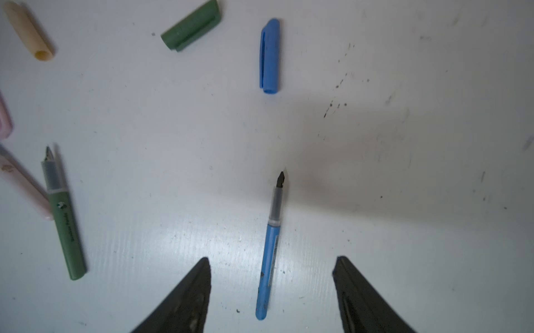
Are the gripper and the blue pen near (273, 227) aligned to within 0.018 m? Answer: no
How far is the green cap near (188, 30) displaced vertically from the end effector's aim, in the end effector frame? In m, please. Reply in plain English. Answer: The TCP, moving up or down in the tool frame to center on the green cap near (188, 30), needs to go 0.11 m up.
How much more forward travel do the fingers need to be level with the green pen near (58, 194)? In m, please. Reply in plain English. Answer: The along-axis distance from the fingertips to the green pen near (58, 194) works out to 0.09 m.
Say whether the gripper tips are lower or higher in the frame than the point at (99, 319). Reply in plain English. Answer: The gripper tips are higher in the frame.
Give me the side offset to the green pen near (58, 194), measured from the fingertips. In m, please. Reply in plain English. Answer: The side offset from the fingertips to the green pen near (58, 194) works out to 0.20 m to the left.
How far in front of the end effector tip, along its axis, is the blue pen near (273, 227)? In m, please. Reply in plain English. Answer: Projected onto the approach axis, the distance from the fingertips to the blue pen near (273, 227) comes to 0.06 m.
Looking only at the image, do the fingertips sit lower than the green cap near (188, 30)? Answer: Yes.
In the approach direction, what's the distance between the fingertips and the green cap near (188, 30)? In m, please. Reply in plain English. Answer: The forward offset of the green cap near (188, 30) from the gripper's fingertips along the approach axis is 0.14 m.
